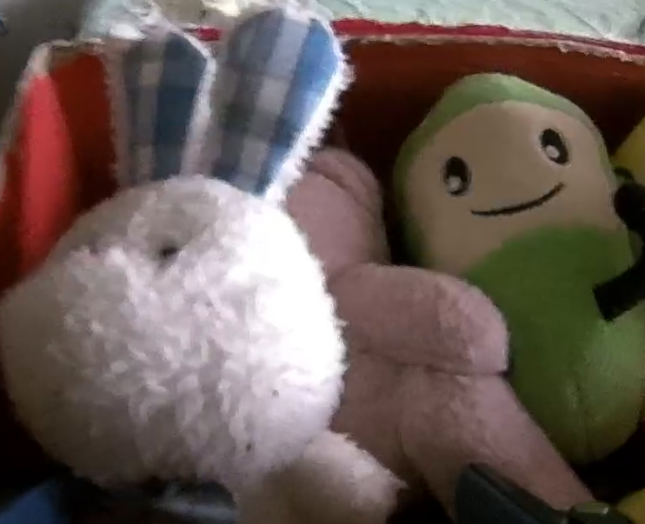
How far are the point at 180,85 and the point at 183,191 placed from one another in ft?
0.113

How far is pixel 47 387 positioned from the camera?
0.351 ft

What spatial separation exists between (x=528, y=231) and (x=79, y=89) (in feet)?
0.510

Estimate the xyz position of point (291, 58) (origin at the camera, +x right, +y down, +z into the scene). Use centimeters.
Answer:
(-0.6, -4.6, 14.2)

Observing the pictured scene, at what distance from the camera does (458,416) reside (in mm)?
151

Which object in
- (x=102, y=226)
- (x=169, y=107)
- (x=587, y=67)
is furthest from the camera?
(x=587, y=67)

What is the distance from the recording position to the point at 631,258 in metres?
0.166

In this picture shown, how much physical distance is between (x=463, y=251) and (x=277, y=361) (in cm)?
8.4

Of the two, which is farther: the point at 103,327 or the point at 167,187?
the point at 167,187

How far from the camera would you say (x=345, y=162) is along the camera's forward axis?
197mm

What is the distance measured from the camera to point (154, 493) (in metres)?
0.111

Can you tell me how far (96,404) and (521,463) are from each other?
0.335 ft

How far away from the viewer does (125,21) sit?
45.4 cm

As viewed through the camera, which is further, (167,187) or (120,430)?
(167,187)

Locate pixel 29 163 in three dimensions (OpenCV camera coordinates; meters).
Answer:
(-0.089, -0.031, 0.182)

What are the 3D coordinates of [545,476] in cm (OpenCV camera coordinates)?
(5.7, 5.3, 15.0)

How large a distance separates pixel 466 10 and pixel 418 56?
0.316 metres

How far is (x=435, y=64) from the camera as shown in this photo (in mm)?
219

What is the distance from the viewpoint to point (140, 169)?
5.89 inches

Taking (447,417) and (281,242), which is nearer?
(281,242)

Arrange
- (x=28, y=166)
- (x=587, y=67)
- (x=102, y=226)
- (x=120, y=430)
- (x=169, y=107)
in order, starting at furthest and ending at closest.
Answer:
(x=587, y=67) > (x=28, y=166) > (x=169, y=107) > (x=102, y=226) > (x=120, y=430)

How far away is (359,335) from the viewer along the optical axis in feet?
0.551

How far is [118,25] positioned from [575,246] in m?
0.398
